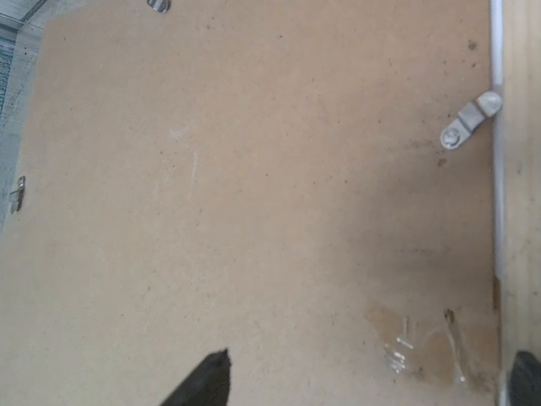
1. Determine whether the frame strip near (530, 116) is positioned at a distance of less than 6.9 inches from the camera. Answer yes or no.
Yes.
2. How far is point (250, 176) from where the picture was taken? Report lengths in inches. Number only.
7.7
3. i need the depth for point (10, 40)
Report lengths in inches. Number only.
30.3
